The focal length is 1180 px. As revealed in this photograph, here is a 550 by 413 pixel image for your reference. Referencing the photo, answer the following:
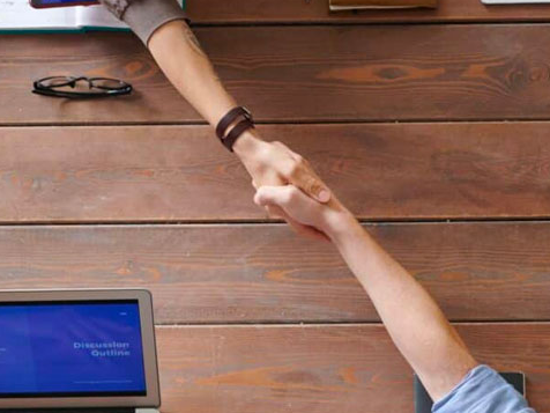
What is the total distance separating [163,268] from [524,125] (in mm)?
611

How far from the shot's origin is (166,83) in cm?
189

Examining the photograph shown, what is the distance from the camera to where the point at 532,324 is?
1.79m

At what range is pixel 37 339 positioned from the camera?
5.30 feet

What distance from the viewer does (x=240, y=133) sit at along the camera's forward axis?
178 cm

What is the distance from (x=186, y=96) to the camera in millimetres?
1825

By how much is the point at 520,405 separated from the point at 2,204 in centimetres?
85

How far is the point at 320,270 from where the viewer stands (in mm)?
1807

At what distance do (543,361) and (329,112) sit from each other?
507mm

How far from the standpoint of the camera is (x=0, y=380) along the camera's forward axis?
66.3 inches

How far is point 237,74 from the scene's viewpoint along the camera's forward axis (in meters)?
1.90

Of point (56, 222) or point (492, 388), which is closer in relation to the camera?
point (492, 388)

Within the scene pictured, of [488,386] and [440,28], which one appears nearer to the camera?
[488,386]

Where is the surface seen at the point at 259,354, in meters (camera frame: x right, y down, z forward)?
(-0.02, 0.22, 1.79)

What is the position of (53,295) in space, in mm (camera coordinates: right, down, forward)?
(-290, 116, 1549)

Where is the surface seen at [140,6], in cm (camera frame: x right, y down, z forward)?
(-21, -31, 181)

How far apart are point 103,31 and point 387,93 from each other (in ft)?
1.54

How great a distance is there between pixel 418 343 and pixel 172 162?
502 millimetres

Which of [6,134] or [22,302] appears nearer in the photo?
[22,302]

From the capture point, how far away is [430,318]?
1622 millimetres

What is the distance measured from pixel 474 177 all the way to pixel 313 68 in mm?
310
